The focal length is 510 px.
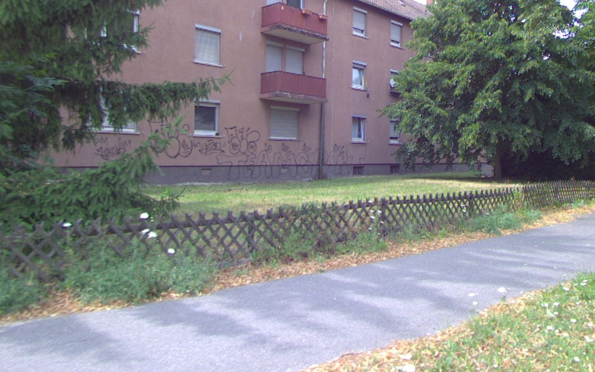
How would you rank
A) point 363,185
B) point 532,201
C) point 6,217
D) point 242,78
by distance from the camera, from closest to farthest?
point 6,217 < point 532,201 < point 363,185 < point 242,78

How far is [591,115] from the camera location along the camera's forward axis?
23030mm

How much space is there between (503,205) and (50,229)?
784 cm

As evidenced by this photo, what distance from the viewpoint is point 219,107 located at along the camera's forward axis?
67.8ft

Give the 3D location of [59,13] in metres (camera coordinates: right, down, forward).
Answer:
(-2.93, -2.06, 6.36)

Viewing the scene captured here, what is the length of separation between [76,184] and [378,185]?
45.6 feet

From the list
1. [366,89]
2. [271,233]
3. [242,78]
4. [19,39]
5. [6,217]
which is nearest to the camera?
[6,217]

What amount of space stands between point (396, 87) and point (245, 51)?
7.35 meters

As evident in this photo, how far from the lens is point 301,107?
23.9 m

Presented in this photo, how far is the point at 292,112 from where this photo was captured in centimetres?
2361

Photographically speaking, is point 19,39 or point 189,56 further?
point 189,56

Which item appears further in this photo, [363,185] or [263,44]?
[263,44]

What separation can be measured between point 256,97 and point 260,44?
7.24ft

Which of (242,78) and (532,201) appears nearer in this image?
(532,201)

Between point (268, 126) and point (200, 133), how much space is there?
136 inches

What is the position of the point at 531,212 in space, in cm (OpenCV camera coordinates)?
(471, 51, 1015)

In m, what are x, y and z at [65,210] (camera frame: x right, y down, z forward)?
(-2.65, 0.26, 6.05)

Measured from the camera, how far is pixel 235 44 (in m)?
20.9

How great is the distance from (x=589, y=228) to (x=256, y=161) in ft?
48.1

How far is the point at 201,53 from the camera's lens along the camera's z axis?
65.5ft

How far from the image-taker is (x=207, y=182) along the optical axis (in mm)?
20380

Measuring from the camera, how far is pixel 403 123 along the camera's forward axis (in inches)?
891

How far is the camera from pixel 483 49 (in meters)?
19.9
